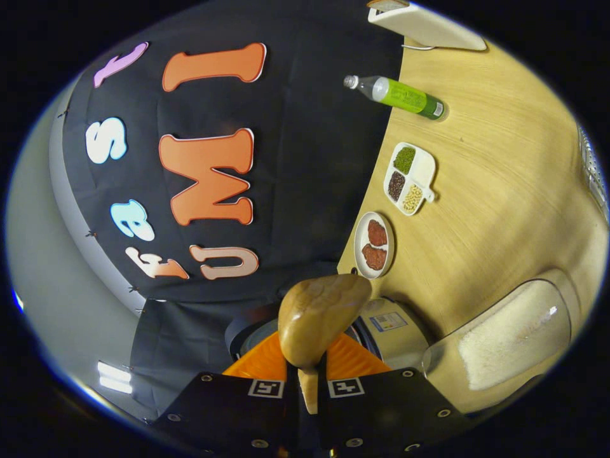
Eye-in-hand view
(1) Check the photo: how much farther is point (x=197, y=173) than point (x=232, y=337)?
Solution: Around 0.260m.
(2) Tell me: point (x=340, y=238) or point (x=269, y=220), which is nearer the camera?
Solution: Point (x=269, y=220).
(3) Point (x=228, y=250) or point (x=419, y=109): which one is nearer the camera?
Solution: Point (x=419, y=109).
(4) Along the viewing direction, how far away is point (x=188, y=235)?
Solution: Around 0.712m.
(5) Determine the distance from point (x=228, y=250) to point (x=188, y=235).
Solution: Around 0.185m.
(6) Between point (x=340, y=238) and point (x=269, y=220), what's the distance?
Solution: Around 0.320m.
(7) Distance of point (x=232, y=337) relative to point (x=419, y=109)?
Solution: Around 0.582m.
